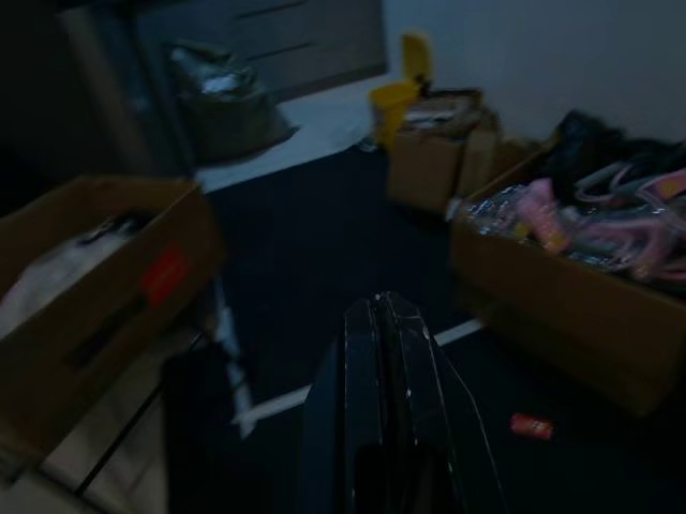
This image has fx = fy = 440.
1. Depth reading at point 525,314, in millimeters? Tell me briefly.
Roughly 995 millimeters.
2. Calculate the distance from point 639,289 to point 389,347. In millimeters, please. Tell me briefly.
My estimate is 849 millimeters.
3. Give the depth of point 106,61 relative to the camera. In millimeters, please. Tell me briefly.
Roughly 917 millimeters from the viewpoint.
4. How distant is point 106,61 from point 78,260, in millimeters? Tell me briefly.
It comes to 447 millimeters.
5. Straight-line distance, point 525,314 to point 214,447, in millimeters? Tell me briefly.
Roughly 764 millimeters in a straight line.
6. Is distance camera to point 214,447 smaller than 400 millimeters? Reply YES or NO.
NO
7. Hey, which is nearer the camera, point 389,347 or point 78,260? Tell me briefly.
It looks like point 389,347 is nearer.
